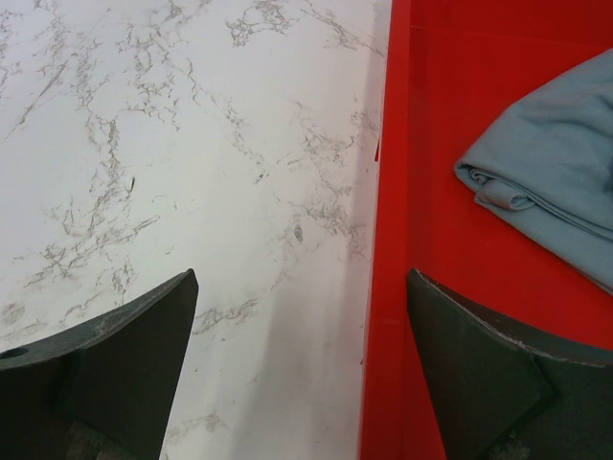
whats closer to the camera the spot at pixel <116, 87> or the spot at pixel <260, 404> -> the spot at pixel <260, 404>
Give the depth of the spot at pixel <161, 229> relative to the camera. Measure in centimetres. -> 24.8 cm
Can you tell me whether the spot at pixel <546, 176> or the spot at pixel <471, 397> is closer to the camera? -> the spot at pixel <471, 397>
